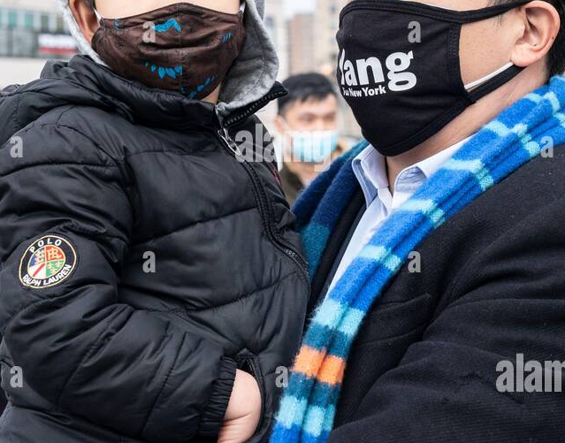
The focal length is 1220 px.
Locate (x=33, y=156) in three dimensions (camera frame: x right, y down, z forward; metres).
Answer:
(-0.39, -0.10, 1.91)

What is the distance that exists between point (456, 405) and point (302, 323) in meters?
0.47

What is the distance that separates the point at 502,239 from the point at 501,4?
1.47 ft

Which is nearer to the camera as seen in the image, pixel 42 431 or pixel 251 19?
pixel 42 431

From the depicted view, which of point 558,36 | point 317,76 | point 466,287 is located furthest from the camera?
point 317,76

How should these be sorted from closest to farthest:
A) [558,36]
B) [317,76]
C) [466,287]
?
1. [466,287]
2. [558,36]
3. [317,76]

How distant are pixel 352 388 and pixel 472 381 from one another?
0.23 meters

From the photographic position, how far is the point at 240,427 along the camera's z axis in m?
1.87

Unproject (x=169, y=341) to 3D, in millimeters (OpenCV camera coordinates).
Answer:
(-171, 182, 1843)

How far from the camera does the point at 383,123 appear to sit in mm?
2018

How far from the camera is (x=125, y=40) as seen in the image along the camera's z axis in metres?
2.08

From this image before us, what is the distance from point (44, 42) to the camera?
45966 mm

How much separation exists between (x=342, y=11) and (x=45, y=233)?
66 cm

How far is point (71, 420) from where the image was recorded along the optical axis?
6.17 feet

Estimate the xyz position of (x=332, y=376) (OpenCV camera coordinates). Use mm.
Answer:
(73, 228, 1797)

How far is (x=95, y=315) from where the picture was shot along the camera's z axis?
71.7 inches

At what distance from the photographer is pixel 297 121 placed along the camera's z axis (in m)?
6.44

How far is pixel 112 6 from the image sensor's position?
2116 millimetres

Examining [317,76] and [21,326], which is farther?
[317,76]

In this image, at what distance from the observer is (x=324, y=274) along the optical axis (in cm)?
211

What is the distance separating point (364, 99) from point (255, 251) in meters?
0.31

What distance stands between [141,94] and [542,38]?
2.19 feet

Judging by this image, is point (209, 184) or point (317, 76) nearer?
point (209, 184)
